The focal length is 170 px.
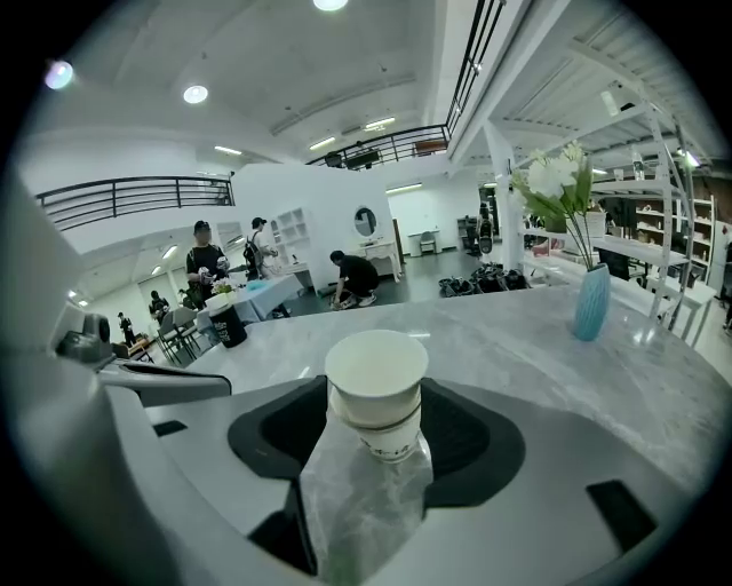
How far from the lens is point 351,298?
260.8cm

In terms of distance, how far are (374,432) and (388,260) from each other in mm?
3366

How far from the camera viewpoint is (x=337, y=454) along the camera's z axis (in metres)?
0.148

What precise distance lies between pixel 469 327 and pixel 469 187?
5.880 metres

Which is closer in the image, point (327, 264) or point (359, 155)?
point (327, 264)

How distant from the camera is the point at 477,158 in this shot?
3385mm

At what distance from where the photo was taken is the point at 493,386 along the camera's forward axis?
0.181 meters

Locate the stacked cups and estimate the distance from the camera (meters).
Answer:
(376, 394), 0.087 meters

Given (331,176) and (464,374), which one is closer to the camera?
(464,374)

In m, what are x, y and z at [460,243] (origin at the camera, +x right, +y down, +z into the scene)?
(2.774, -1.638, 4.857)

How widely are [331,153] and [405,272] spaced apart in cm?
429.9

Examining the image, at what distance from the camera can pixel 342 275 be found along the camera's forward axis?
2365 millimetres

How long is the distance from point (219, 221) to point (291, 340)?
16.402 feet

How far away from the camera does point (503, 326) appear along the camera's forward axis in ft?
0.920

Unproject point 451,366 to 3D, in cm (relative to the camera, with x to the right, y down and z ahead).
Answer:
(12.1, 10.5, 23.4)

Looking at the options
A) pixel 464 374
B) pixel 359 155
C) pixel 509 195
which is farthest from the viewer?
pixel 359 155

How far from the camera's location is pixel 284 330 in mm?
487

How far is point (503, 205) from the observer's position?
193.8 cm
